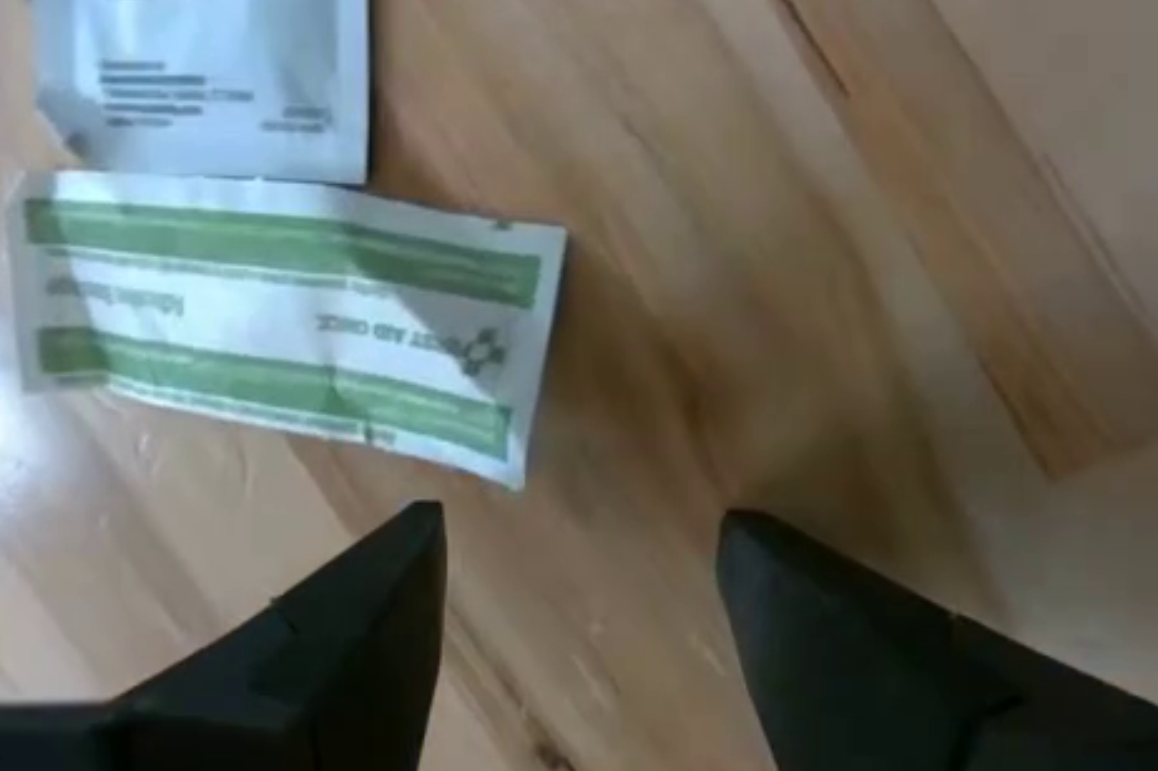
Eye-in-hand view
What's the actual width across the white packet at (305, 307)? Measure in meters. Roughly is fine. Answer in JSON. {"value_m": 0.03}
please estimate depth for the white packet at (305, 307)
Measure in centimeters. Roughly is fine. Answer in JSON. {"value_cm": 11}
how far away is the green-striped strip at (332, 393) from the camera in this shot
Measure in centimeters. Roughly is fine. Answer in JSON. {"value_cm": 11}
